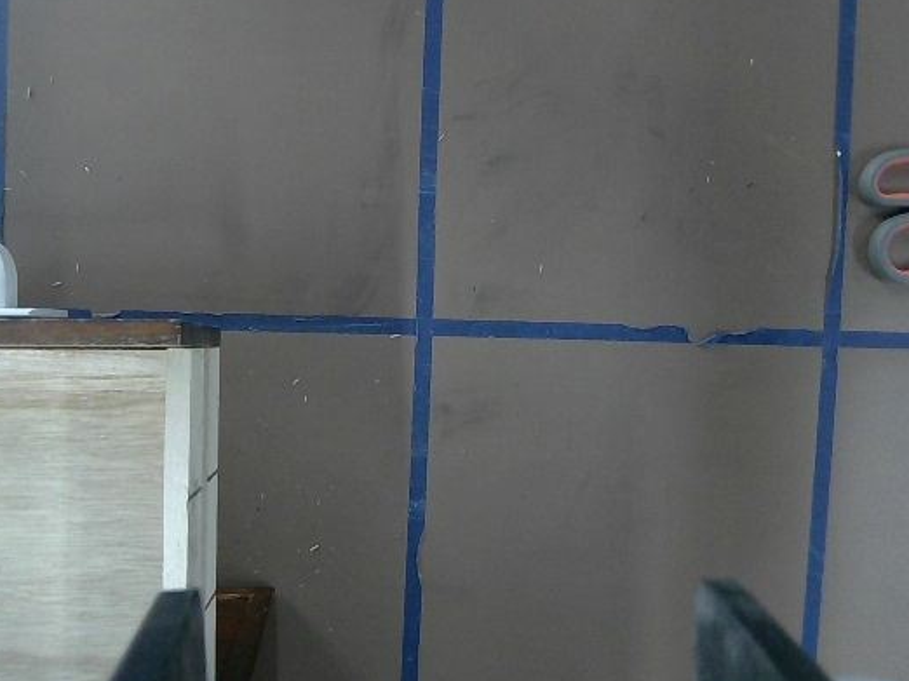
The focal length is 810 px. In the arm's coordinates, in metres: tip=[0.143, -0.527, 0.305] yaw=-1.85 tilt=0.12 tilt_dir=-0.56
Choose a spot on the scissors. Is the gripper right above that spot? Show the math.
Scissors: pixel (908, 195)
Spot straight below the gripper: (392, 417)
Error right in the image ≈ 0.297 m
Error up in the image ≈ 0.122 m
Image right, in the arm's axes = (cos(yaw), sin(yaw)) = (cos(-1.85), sin(-1.85)) = (-0.276, -0.961)
Image up, in the arm's axes = (-sin(yaw), cos(yaw)) = (0.961, -0.276)
Move = error right * image right + error up * image up = 0.297 * (-0.276, -0.961) + 0.122 * (0.961, -0.276) = (0.035, -0.319) m
Target = tip + move = (0.143, -0.527) + (0.035, -0.319) = (0.178, -0.846) m
Distance to move = sqrt(0.035^2 + (-0.319)^2) = 0.321 m
Lined up (within 0.02 m)? 0.321 >= 0.02, so no
